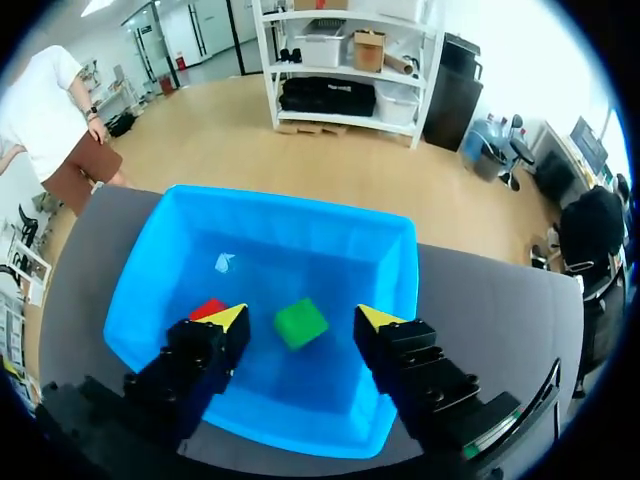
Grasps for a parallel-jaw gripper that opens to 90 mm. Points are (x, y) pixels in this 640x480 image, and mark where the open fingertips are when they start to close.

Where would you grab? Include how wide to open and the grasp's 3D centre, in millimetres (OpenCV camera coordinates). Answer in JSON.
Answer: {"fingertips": [[271, 342], [328, 307]], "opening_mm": 60, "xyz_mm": [-8, 80, 172]}

